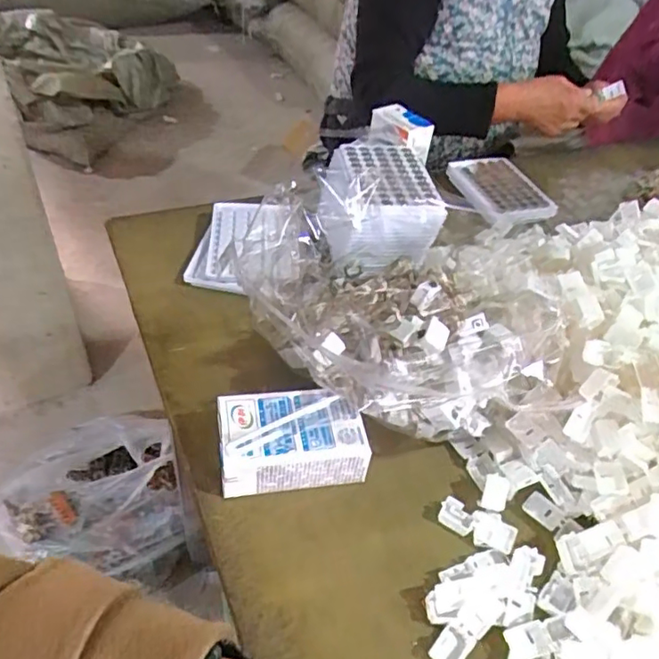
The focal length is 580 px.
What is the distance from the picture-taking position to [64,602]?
0.25m

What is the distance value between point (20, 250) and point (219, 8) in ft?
4.34

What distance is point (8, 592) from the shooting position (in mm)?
261

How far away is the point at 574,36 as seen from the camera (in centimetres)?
183.8

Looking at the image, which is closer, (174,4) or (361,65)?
(361,65)

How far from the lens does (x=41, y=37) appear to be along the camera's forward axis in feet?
4.82

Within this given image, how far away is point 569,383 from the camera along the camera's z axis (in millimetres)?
462

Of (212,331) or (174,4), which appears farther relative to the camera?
(174,4)

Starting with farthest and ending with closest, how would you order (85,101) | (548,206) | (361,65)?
(85,101)
(361,65)
(548,206)

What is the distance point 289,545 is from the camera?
0.41m

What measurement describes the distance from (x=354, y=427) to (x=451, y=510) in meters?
0.10

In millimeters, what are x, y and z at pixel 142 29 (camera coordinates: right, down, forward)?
(-618, -988, 1921)

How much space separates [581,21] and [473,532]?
199.5cm

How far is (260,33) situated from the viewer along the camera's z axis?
2.08 meters

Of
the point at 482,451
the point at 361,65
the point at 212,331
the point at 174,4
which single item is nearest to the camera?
the point at 482,451

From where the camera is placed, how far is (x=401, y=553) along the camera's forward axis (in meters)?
0.41

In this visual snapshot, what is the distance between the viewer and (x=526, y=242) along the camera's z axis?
0.67 m

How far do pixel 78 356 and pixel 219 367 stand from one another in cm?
79.5

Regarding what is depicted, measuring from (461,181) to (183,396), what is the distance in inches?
18.83

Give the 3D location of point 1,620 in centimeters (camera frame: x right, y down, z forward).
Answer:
(-13.8, 12.3, 24.6)

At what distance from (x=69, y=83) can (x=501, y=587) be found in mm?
1579

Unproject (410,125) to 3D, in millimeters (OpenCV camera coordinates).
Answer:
(89, -226, 645)

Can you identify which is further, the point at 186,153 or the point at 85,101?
the point at 186,153
